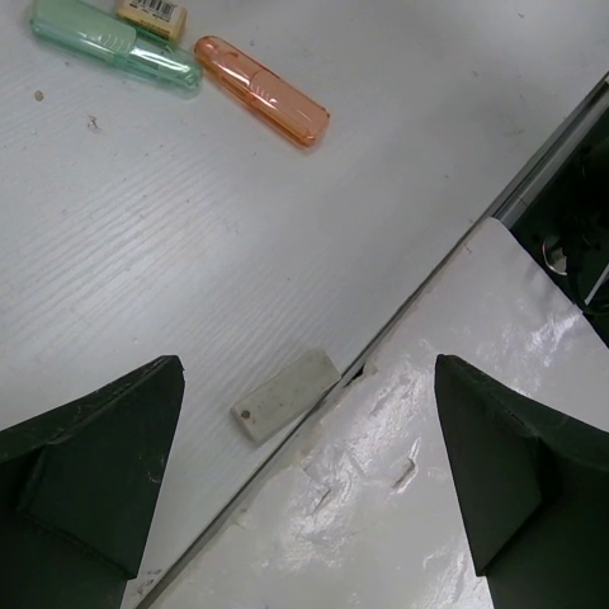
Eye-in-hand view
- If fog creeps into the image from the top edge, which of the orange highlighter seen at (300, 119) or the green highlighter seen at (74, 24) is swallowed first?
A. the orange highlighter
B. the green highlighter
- B. the green highlighter
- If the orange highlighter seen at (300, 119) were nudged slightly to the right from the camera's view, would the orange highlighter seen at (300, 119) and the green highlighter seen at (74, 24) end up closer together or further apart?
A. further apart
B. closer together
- A. further apart
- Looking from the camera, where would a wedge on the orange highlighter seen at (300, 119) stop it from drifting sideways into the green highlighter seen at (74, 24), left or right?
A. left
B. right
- A. left
